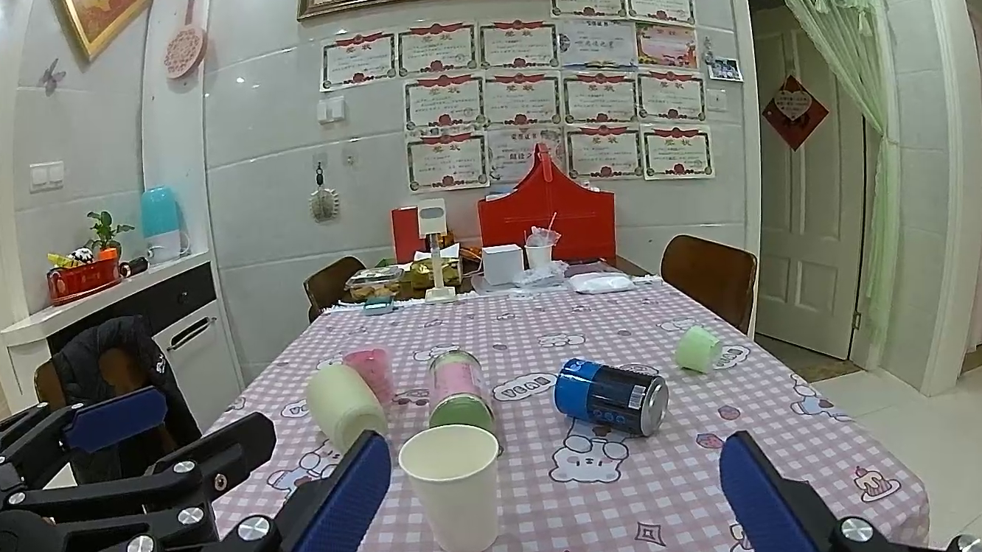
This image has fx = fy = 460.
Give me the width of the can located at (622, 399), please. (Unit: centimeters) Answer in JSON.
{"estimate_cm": 5.9}

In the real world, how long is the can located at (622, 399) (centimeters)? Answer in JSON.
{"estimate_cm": 12.0}

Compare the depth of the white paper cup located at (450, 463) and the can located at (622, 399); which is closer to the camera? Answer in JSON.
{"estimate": "white paper cup"}

